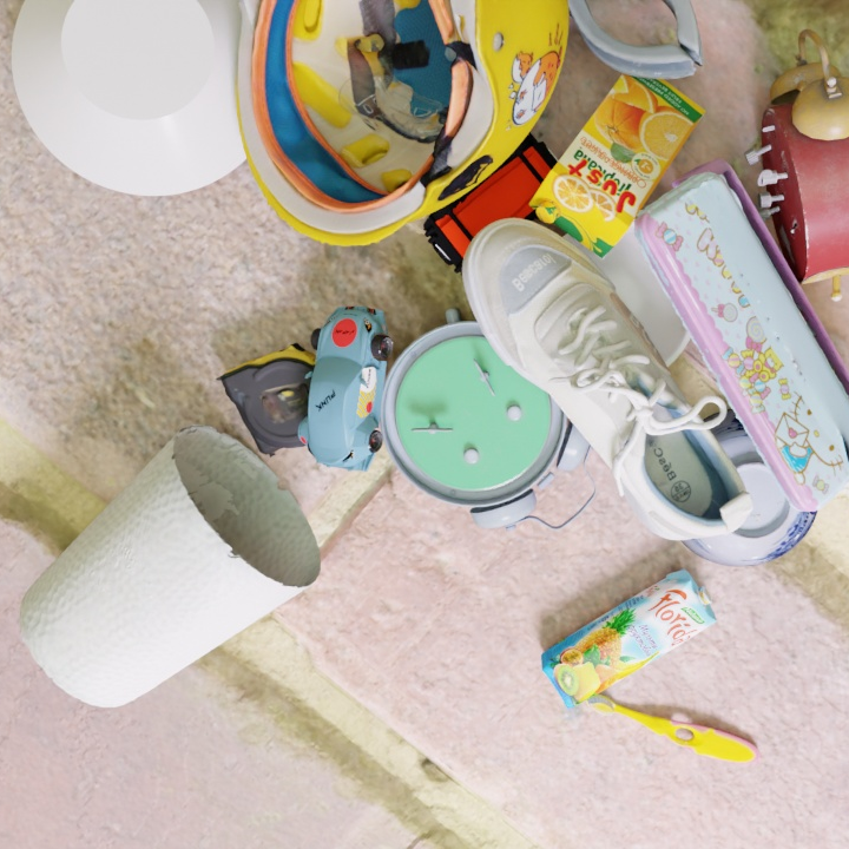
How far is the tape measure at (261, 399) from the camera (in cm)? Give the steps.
Edges: (265, 355), (300, 446)
Real size ≈ 6.8 cm
Size in pixels = √((300 - 265)² + (446 - 355)²) = 97 px
Focal length ≈ 1080 px
Depth = focal length · real size / size in pixels = 1080 · 6.8 / 97 = 75.7 cm
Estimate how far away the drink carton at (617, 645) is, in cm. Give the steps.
Edges: (552, 683), (705, 591)
Real size ≈ 12.7 cm
Size in pixels = √((705 - 552)² + (683 - 591)²) = 179 px
Depth = focal length · real size / size in pixels = 1080 · 12.7 / 179 = 76.6 cm
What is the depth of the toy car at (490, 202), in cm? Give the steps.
Edges: (437, 253), (555, 158)
Real size ≈ 10.1 cm
Size in pixels = √((555 - 437)² + (253 - 158)²) = 151 px
Depth = focal length · real size / size in pixels = 1080 · 10.1 / 151 = 72.2 cm
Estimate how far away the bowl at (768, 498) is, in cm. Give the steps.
Edges: (713, 429), (803, 538)
Real size ≈ 9.7 cm
Size in pixels = √((803 - 713)² + (538 - 429)²) = 141 px
Depth = focal length · real size / size in pixels = 1080 · 9.7 / 141 = 74.3 cm
